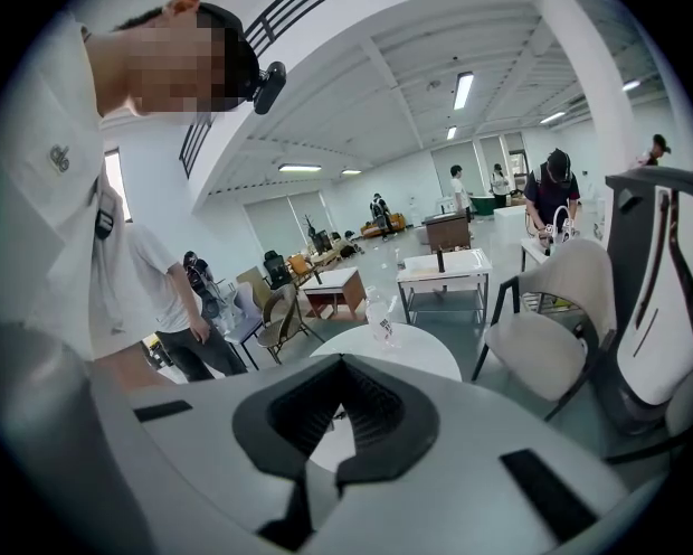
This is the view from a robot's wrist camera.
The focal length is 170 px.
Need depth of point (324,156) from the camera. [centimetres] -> 342.9 centimetres
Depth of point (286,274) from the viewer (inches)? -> 165.5 inches
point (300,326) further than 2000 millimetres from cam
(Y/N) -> N
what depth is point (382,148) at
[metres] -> 4.060 metres
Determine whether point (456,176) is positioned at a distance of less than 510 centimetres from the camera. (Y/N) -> Y
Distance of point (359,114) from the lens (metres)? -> 2.140 metres
